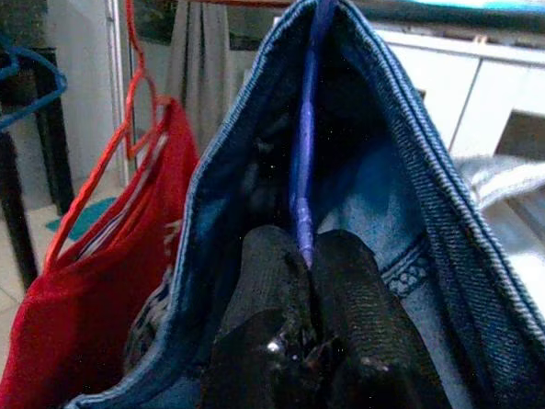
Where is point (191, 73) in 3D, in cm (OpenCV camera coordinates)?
(-23.2, -37.4, 105.3)

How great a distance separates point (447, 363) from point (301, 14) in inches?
3.51

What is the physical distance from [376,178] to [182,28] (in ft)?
3.60

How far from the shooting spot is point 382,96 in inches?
3.21

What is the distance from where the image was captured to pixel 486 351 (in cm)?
7.0

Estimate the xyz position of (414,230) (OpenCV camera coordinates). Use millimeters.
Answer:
(37, 7, 95)

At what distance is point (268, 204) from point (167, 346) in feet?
0.19

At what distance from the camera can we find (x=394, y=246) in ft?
0.33

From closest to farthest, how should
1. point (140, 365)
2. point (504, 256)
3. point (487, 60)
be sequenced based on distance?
point (504, 256) < point (140, 365) < point (487, 60)

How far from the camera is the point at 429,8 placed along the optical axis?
156mm

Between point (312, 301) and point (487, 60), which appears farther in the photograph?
point (487, 60)

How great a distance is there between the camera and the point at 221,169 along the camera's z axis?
0.11m

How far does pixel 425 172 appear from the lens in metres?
0.08

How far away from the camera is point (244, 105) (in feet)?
0.32

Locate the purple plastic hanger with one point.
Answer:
(308, 124)

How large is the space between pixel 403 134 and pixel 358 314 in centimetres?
4.0

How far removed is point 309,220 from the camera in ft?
0.32

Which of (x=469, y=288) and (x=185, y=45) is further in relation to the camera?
(x=185, y=45)
